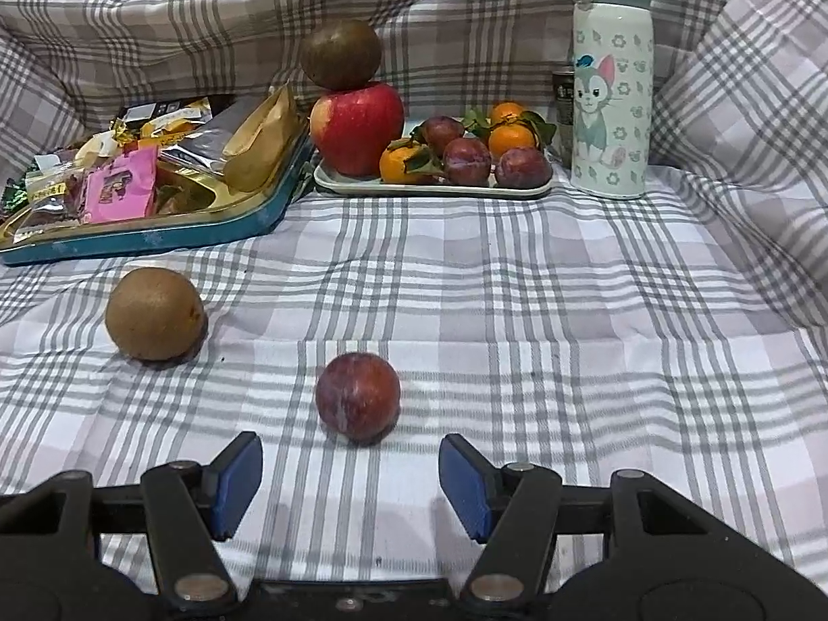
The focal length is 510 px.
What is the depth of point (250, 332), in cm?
28.6
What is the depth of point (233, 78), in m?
0.48
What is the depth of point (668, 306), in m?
0.26
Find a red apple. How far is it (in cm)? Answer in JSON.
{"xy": [353, 125], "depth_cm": 36.2}
